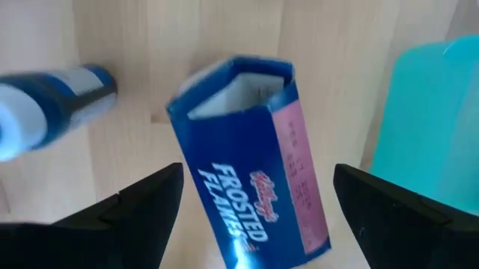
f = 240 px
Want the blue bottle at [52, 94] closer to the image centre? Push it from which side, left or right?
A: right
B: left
B

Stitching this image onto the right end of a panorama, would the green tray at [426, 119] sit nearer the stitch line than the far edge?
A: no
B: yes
A

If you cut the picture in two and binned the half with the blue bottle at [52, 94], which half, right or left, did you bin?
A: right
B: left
B

